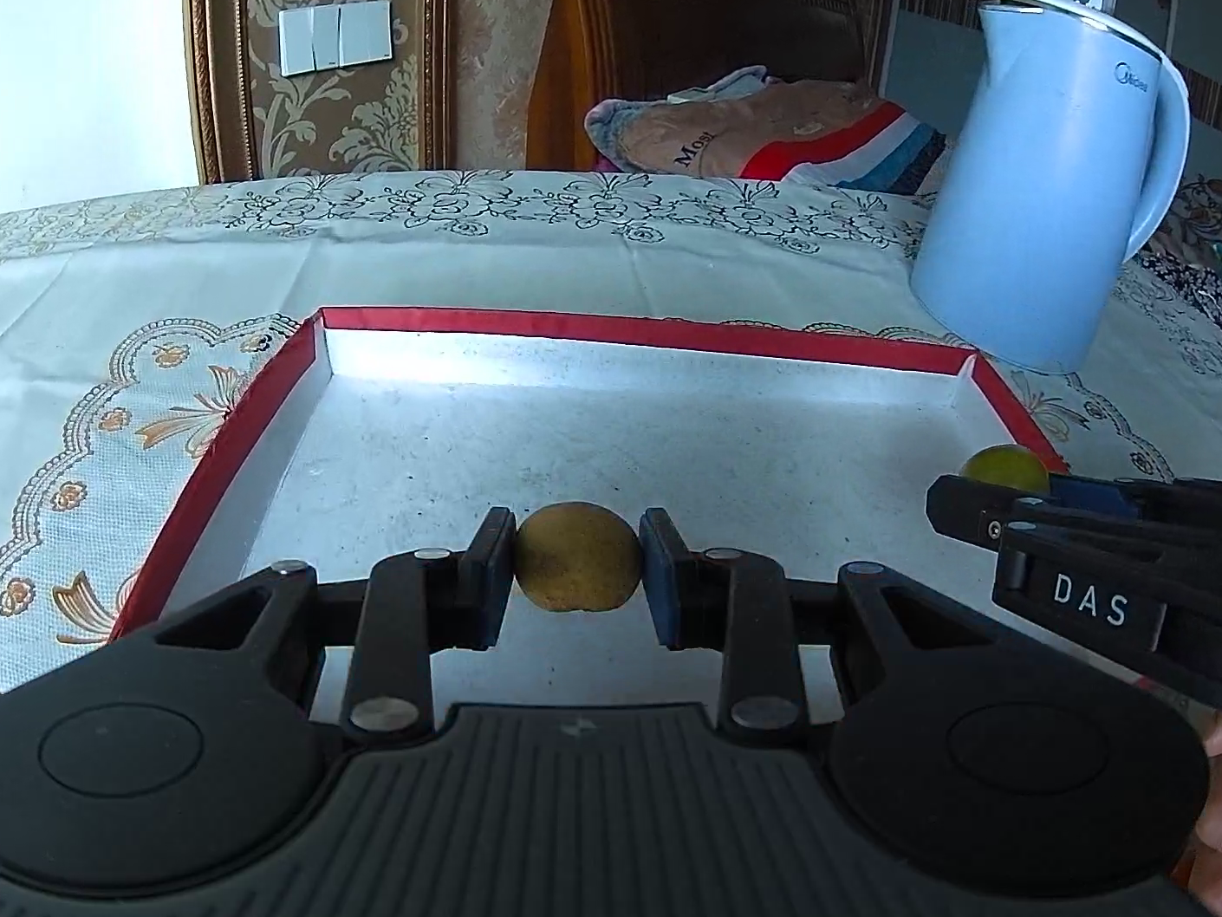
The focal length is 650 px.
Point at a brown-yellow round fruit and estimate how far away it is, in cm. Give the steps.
Location: (576, 557)
Opposite edges: (578, 502), (578, 611)
Span in the image = 611 - 502 = 109 px
Real span ≈ 2.4 cm
Depth = focal length · real span / span in the image = 650 · 2.4 / 109 = 14.3 cm
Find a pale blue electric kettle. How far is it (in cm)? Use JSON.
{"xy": [1048, 180], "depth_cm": 30.0}
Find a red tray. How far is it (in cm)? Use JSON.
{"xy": [636, 328], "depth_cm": 27.7}
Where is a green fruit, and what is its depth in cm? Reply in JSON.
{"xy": [1004, 465], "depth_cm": 17.2}
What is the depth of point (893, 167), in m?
1.394
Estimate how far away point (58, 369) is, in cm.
26.9
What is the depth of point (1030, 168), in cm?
30.5
